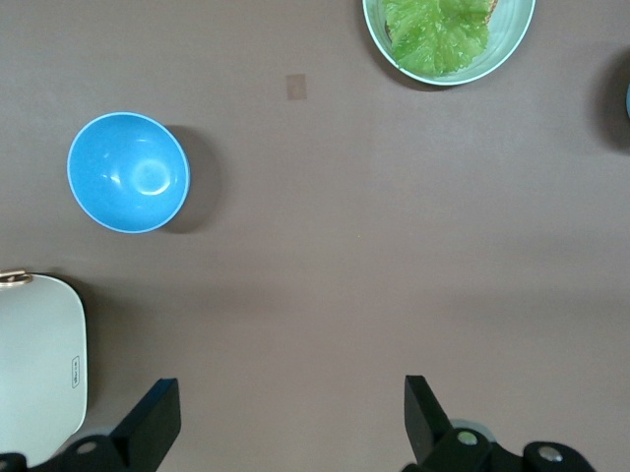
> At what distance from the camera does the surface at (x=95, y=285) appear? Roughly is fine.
50 centimeters.
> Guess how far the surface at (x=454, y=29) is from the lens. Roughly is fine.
43 centimeters.
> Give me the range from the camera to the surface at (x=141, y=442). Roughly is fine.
12 centimeters.
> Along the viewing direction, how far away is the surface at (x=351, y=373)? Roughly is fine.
53 centimeters.
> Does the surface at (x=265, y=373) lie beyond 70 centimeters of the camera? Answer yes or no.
No.
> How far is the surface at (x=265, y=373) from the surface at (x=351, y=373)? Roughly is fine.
12 centimeters.
